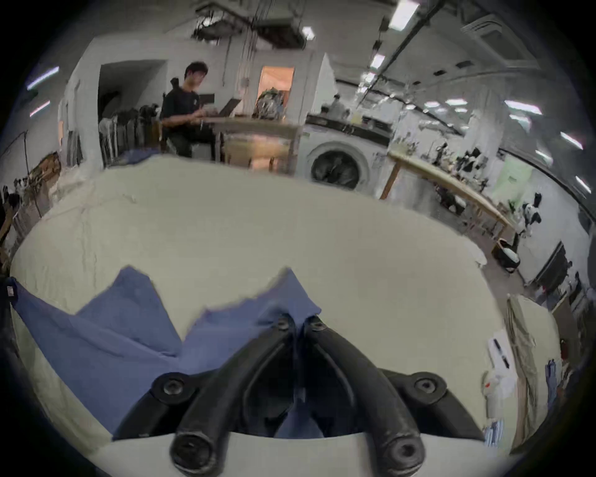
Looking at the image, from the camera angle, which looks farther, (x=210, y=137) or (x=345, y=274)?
(x=210, y=137)

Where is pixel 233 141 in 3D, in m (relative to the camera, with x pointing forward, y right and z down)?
(1.578, -0.669, -1.011)

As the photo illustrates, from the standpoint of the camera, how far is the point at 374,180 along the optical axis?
1.125 meters

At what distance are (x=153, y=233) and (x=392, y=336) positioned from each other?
1.850ft

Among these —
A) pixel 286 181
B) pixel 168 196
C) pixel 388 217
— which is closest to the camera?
pixel 168 196

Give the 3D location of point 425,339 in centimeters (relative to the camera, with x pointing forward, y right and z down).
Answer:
(25.1, 25.2, 20.0)

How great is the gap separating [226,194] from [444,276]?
0.727 m

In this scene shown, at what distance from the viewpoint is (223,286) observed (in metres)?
0.288

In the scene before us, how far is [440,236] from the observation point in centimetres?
58.5

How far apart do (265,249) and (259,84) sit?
22.685 feet

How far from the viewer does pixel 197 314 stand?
237 millimetres

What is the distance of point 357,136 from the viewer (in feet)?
3.167

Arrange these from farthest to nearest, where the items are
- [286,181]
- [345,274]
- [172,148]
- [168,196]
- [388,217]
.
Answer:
[172,148]
[286,181]
[388,217]
[168,196]
[345,274]

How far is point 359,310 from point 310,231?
22.8cm

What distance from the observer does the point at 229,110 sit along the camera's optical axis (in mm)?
1209

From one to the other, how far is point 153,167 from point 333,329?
0.980 metres

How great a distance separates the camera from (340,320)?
0.277 meters

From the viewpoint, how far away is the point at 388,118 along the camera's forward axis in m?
5.272

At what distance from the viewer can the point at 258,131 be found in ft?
3.926

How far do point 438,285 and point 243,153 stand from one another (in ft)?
5.161

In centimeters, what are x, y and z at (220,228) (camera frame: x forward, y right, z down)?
(39.7, -18.6, -2.3)

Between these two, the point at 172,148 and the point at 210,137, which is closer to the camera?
the point at 172,148

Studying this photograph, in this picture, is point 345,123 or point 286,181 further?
point 345,123
